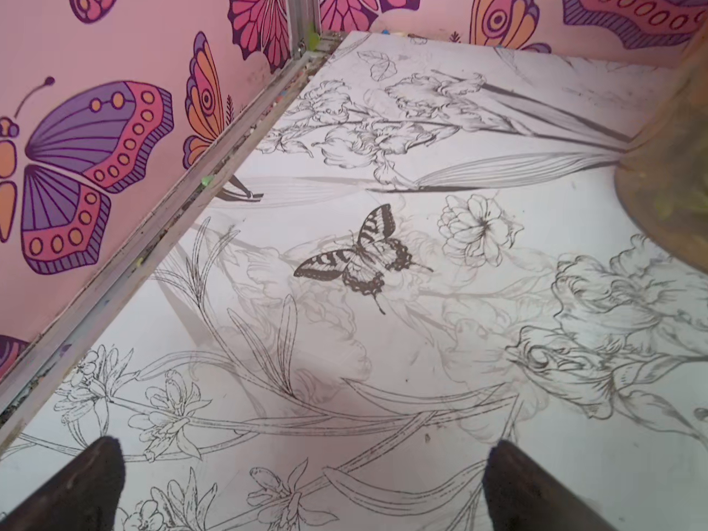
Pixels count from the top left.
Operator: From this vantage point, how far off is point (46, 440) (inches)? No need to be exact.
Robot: Roughly 8 in.
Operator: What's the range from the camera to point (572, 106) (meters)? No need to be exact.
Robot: Roughly 0.36 m.
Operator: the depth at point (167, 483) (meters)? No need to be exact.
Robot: Roughly 0.18 m.
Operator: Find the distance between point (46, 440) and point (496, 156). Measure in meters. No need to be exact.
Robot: Roughly 0.37 m.
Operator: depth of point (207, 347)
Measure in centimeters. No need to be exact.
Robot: Roughly 22 cm.
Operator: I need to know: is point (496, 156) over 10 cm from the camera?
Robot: Yes.
